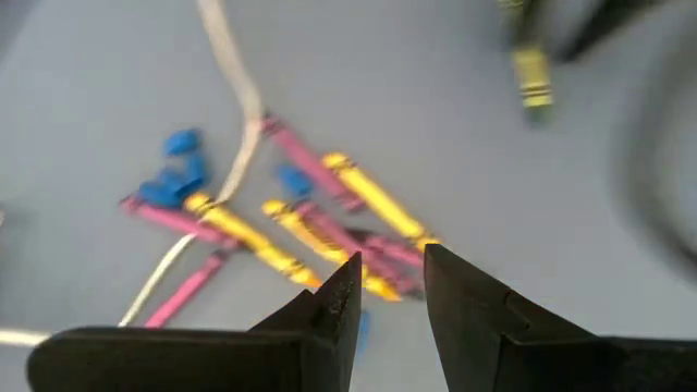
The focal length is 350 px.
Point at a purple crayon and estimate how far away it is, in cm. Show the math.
Position in the image: (306, 161)
Opposite edges: (265, 120), (355, 209)
Apparent size = √((355 - 265)² + (209 - 120)²) = 127 px
Real size ≈ 7.6 cm
Depth = focal length · real size / apparent size = 350 · 7.6 / 127 = 20.9 cm
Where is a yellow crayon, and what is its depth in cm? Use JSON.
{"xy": [214, 213], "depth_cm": 19.8}
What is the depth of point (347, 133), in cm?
21.7
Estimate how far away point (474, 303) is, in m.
0.07
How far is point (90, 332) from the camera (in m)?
0.04
